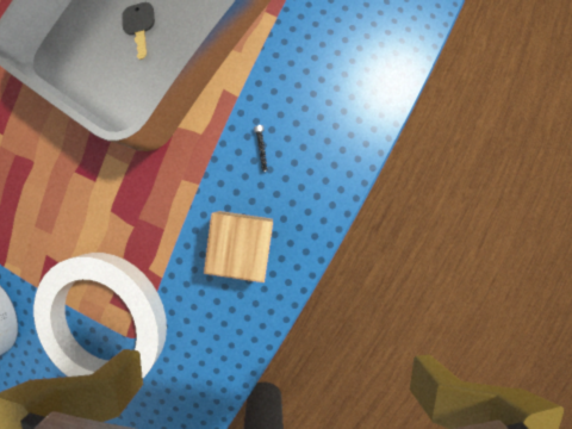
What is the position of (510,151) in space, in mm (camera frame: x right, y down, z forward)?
(616, -171, 896)

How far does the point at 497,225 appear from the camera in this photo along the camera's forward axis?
35.58 inches

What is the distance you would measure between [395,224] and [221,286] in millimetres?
693

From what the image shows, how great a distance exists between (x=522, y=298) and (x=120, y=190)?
106.9 cm

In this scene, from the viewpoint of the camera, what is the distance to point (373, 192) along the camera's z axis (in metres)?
0.885

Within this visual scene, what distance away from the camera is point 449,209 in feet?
2.938

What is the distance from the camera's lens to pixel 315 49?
0.269 metres

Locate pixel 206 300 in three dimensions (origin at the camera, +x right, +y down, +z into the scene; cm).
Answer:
(-6.0, 6.5, 27.4)

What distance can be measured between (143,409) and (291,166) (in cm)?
23.8

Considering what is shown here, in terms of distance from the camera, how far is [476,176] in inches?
35.22

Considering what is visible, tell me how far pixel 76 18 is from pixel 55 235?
0.606ft

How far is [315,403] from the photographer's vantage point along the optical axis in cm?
90.6

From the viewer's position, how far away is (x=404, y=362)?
911 millimetres

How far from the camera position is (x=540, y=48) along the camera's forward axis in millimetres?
886

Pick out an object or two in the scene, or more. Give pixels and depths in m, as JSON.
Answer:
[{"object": "key", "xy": [138, 24], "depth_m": 0.255}, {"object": "block", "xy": [238, 246], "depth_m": 0.234}, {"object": "bolt", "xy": [261, 145], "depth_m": 0.265}]
